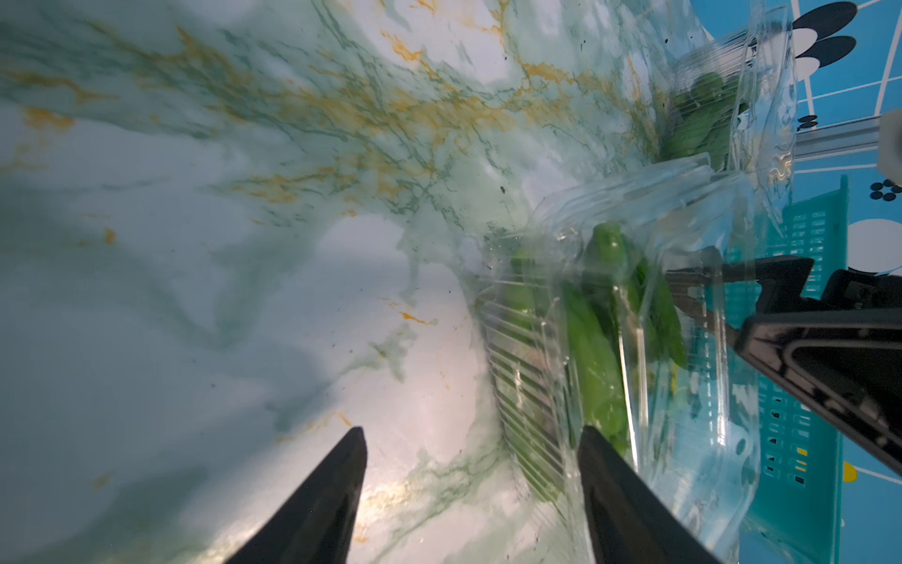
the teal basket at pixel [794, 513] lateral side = Right
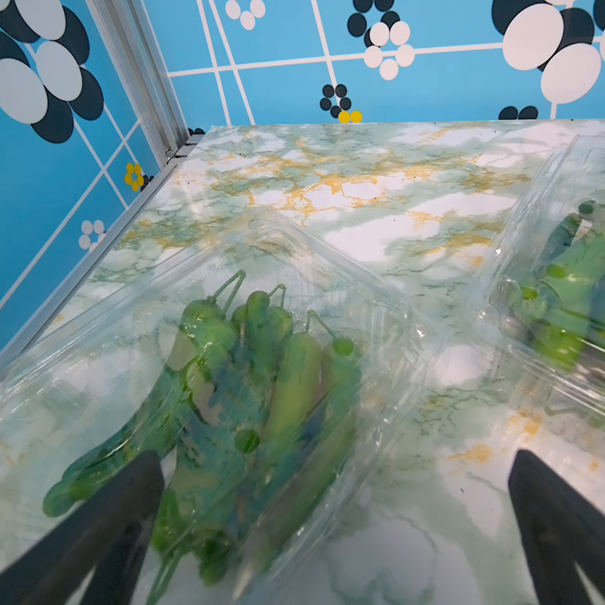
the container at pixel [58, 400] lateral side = Left
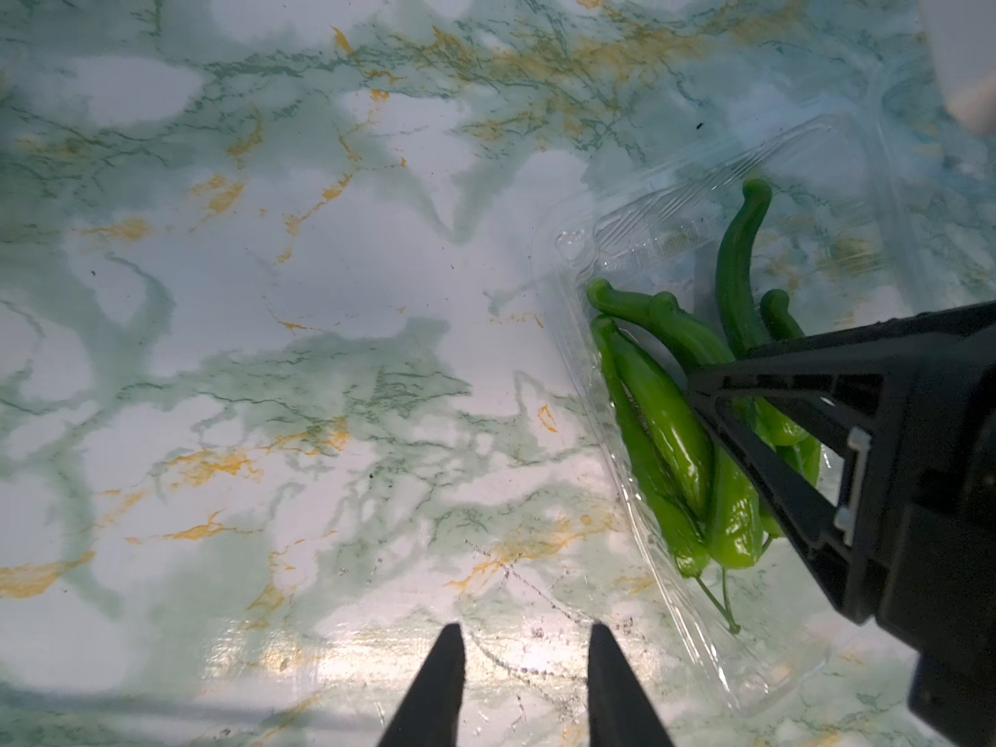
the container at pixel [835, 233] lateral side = Right
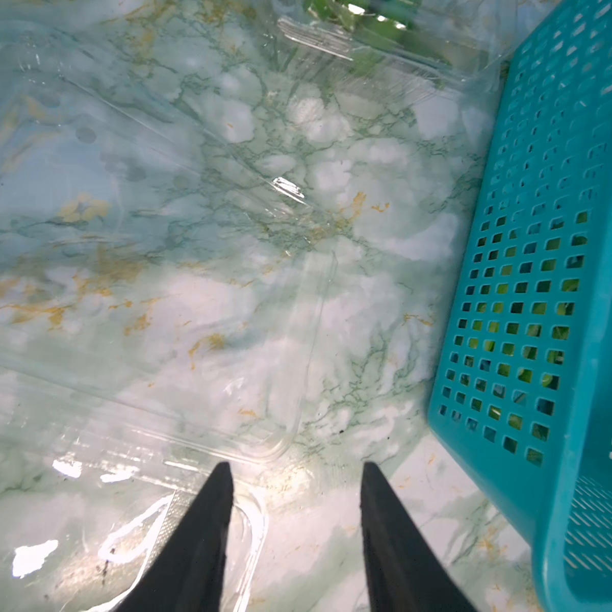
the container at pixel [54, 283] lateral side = Left
